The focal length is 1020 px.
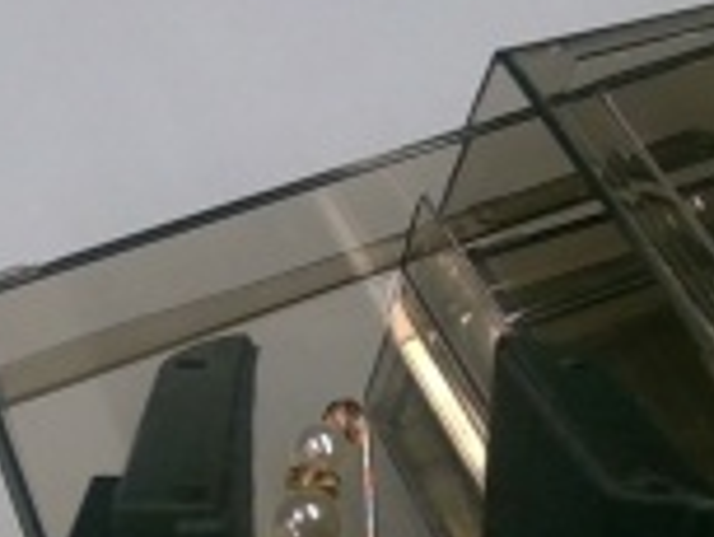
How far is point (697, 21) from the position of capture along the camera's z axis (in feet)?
0.50

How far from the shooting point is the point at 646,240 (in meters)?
0.13

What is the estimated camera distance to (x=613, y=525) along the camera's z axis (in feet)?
0.24

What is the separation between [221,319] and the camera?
14.4cm

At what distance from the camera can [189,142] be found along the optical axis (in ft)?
0.86

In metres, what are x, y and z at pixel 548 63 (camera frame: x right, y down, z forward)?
(0.025, -0.027, 0.143)

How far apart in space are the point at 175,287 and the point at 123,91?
149 millimetres

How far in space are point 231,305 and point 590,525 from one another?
0.252ft

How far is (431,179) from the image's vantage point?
14.5cm

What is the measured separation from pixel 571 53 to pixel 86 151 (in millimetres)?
147

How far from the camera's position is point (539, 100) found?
0.14 meters

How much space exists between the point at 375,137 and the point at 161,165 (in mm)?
58

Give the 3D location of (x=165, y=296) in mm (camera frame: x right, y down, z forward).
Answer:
(-26, 4, 133)

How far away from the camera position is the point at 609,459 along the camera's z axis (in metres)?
0.08

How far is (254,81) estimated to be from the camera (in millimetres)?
280

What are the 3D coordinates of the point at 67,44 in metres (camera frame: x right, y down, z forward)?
(-0.079, -0.061, 0.276)
